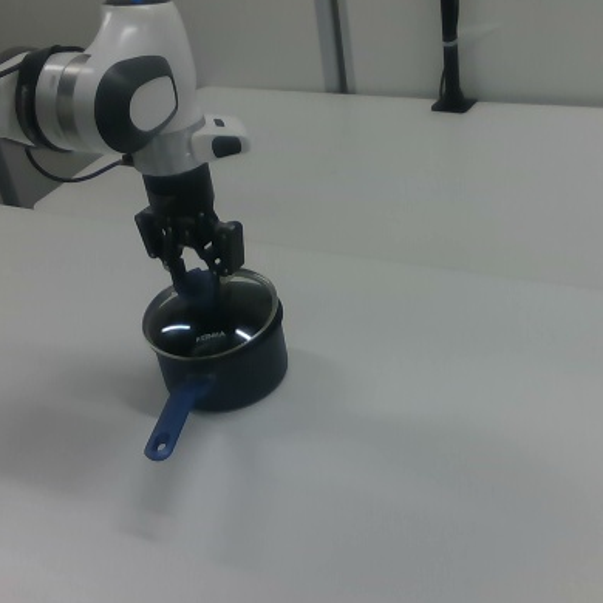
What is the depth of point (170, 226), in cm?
108.3
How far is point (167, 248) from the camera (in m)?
1.108
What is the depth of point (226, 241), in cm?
105.7
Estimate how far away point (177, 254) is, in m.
1.138
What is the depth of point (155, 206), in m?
1.050
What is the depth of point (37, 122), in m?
0.916
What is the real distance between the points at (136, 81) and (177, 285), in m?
0.316
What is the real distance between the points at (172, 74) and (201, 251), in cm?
21.2
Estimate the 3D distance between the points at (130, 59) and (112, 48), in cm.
2.0
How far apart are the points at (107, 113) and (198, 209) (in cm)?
19.4
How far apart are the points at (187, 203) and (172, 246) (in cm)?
8.5
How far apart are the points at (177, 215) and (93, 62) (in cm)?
20.9
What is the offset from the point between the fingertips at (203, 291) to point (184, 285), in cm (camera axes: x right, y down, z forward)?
-2.5, -0.8, 1.5
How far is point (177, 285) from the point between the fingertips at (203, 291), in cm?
3.3
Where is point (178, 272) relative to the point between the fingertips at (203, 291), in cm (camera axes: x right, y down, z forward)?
-3.0, -2.3, 0.0
